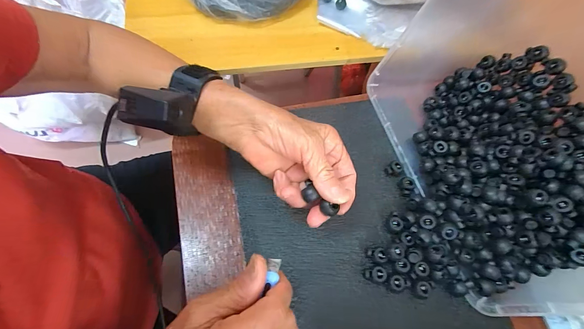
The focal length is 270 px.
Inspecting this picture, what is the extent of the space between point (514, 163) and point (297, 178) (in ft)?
0.762

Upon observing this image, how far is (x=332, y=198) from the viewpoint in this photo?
229mm

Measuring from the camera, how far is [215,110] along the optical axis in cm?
25.3

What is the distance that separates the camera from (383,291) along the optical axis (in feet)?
0.912

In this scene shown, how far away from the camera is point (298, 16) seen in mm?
445

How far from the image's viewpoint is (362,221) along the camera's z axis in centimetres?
30.8

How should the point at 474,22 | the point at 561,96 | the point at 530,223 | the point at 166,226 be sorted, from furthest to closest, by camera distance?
the point at 166,226
the point at 474,22
the point at 561,96
the point at 530,223

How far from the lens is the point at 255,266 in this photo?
0.650 feet

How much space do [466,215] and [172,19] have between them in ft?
1.552

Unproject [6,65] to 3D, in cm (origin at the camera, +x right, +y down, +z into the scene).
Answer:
(-21.2, -7.4, 20.4)

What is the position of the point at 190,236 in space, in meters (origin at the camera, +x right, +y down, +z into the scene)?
(-0.109, 0.077, 0.293)

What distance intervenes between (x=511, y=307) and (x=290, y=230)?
0.688 ft

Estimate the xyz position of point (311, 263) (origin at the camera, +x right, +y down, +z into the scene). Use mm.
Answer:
(20, 102, 283)

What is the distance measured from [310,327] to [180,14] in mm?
458

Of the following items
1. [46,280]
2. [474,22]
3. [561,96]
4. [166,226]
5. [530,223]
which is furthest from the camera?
[166,226]

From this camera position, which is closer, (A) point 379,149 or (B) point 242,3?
(A) point 379,149

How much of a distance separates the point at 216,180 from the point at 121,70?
144mm

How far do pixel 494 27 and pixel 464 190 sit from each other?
25.3 cm

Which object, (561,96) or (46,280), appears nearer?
(46,280)

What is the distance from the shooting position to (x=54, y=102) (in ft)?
2.330

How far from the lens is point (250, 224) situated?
0.954 feet

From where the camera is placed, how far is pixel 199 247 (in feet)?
0.945
